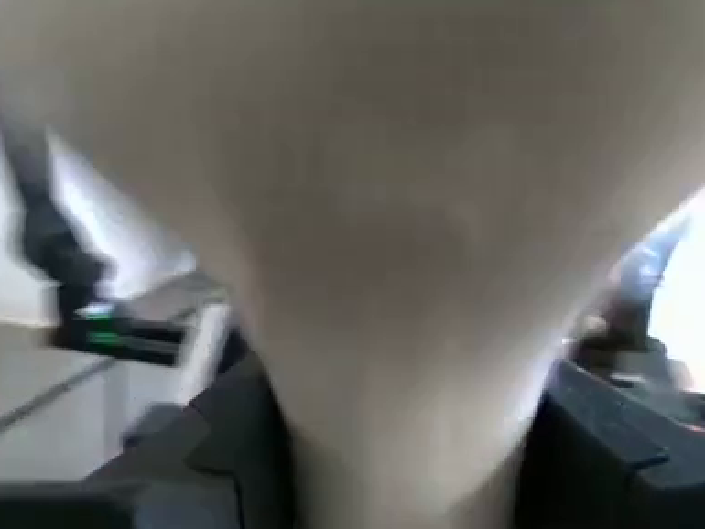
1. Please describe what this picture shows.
A large, blurred, beige-grey object that narrows toward the bottom fills the centre of the view between dark gripper parts, with an indistinct bright background behind it.
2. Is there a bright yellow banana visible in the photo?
No, there is not.
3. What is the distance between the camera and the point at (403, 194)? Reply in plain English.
The point at (403, 194) appears at a camera distance of 0.058 m.
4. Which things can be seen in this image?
In view are a large greyish-beige tapering object, dark gripper parts, a black device with green lights, pale surfaces, and a blurred, bright area on the right.
